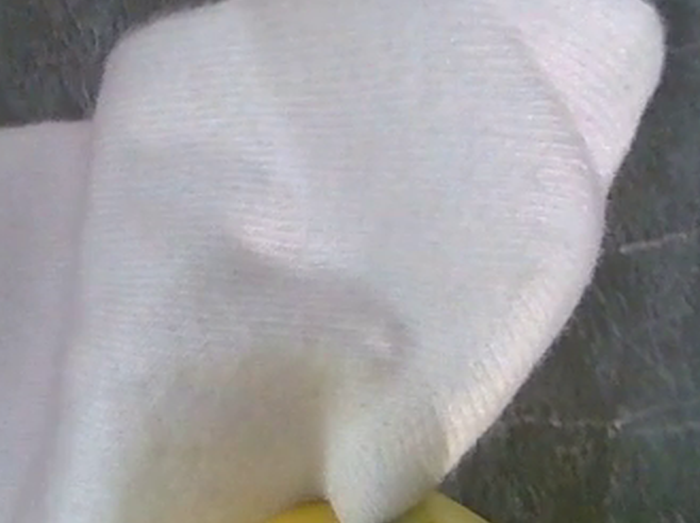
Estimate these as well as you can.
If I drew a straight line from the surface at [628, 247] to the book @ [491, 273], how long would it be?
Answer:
not in view
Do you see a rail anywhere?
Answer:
nope
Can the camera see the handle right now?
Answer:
nope
